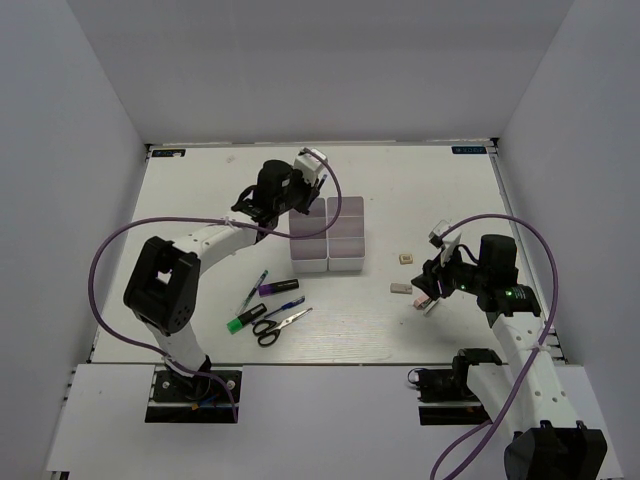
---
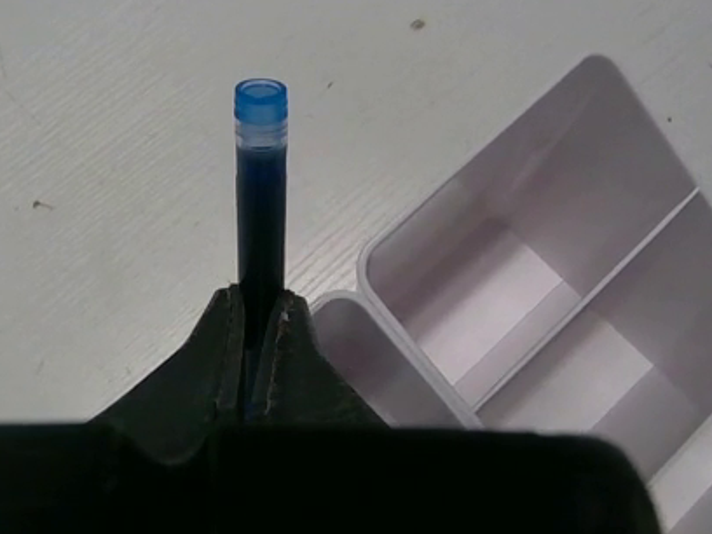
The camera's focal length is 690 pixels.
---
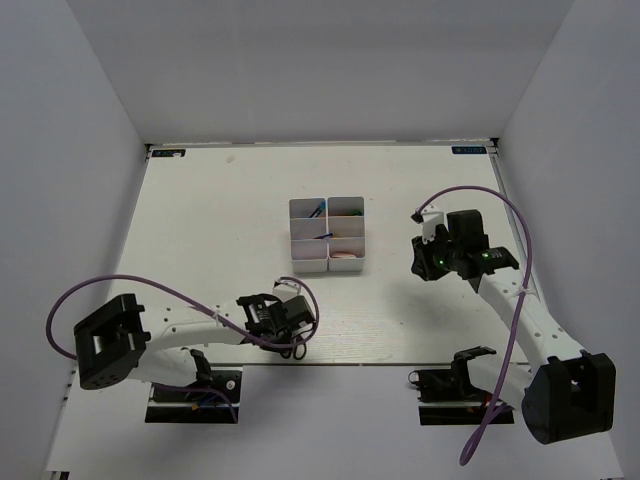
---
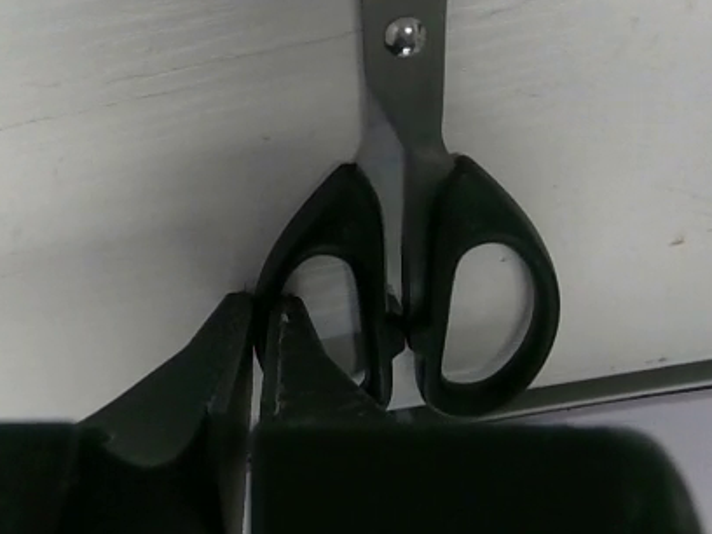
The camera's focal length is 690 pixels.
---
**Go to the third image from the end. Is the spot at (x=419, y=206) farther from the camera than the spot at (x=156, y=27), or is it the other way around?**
the spot at (x=156, y=27)

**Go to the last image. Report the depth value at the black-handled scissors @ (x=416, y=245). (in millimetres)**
about 139 mm

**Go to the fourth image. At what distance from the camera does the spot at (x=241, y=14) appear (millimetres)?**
about 114 mm

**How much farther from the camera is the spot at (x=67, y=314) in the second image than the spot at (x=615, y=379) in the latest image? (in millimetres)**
126 mm

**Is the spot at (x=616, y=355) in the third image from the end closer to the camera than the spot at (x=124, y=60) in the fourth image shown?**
no

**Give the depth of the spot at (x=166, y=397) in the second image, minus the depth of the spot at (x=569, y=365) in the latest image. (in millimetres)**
-82 mm

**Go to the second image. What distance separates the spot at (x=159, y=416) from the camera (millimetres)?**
about 81 mm

